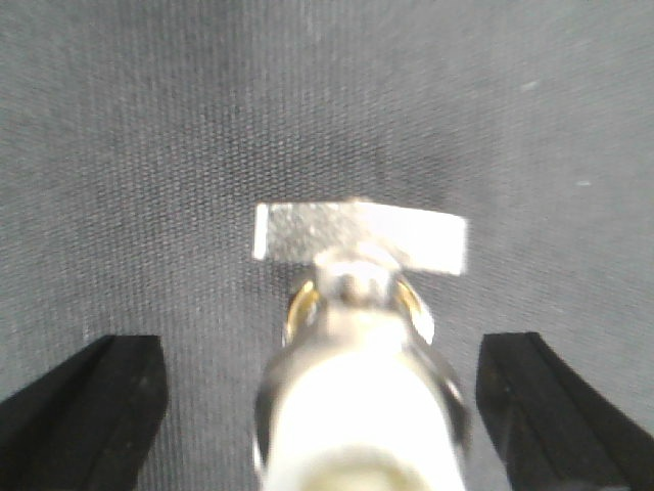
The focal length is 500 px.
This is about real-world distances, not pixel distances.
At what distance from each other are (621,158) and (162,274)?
0.491 ft

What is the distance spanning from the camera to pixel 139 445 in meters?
0.09

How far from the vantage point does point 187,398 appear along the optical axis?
0.18 metres

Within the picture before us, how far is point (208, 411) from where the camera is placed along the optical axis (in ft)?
0.60

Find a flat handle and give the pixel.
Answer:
(358,238)

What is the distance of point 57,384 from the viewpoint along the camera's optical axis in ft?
0.28

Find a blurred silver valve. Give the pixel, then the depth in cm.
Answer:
[358,410], 8.2 cm

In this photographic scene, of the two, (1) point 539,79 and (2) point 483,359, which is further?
(1) point 539,79

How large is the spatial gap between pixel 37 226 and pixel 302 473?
0.421ft

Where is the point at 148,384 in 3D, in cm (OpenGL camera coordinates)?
(-3.2, -3.2, -9.9)

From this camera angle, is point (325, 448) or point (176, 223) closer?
point (325, 448)

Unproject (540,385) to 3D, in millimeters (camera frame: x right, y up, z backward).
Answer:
(40, -29, -91)

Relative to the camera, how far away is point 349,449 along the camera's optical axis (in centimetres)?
7.9

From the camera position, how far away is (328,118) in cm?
15.5

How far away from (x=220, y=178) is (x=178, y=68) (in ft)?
0.12

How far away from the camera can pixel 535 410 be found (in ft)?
0.28

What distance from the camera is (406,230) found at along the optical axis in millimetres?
109

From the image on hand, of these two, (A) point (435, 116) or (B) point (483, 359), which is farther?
(A) point (435, 116)

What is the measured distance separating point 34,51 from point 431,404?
0.474ft
